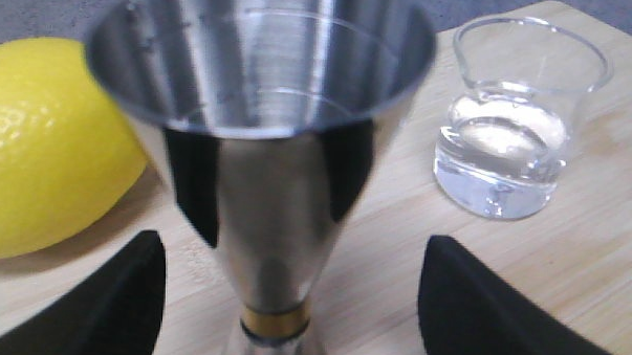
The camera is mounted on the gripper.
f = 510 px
Using a depth slice that isolates whichever of the lemon near (x=50, y=152) and the jigger near (x=262, y=76) is nearer, would the slice contain the jigger near (x=262, y=76)?
Yes

If you cut the photo vertically between the jigger near (x=262, y=76) and the lemon near (x=50, y=152), would the lemon near (x=50, y=152) be on the left-hand piece?
Yes

A bar sliding in from the right side of the image would reach which one last, the lemon near (x=50, y=152) or the jigger near (x=262, y=76)?
The lemon

